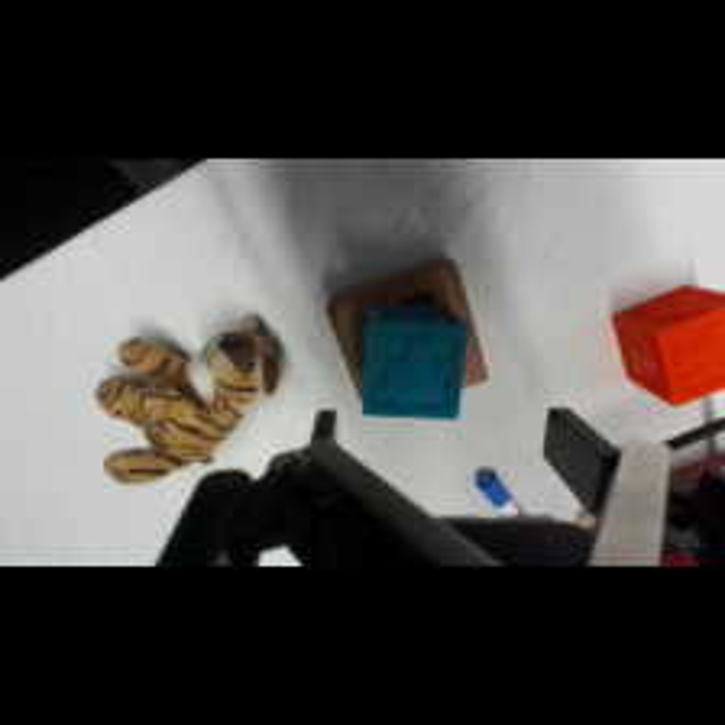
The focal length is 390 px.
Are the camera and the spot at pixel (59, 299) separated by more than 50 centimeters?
Nope
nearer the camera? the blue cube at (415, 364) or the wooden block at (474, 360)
blue cube
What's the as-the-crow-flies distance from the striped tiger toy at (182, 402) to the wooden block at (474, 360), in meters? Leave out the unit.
0.197
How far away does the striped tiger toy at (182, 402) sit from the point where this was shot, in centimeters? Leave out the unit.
26.1
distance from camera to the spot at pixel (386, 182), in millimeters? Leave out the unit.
262
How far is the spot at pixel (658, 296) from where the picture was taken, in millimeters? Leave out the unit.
283
